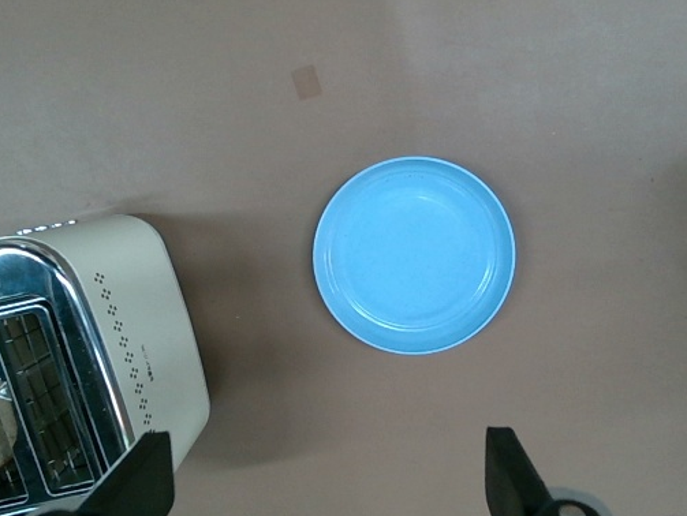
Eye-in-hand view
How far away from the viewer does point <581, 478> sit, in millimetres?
Roughly 580 millimetres from the viewpoint.
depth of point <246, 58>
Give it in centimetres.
51.7 centimetres or so.
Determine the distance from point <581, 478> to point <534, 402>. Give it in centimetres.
Estimated: 10.7 centimetres.
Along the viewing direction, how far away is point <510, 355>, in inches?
Maybe 22.0 inches.
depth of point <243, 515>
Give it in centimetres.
Its depth is about 61.1 centimetres.
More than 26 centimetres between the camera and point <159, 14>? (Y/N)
Y
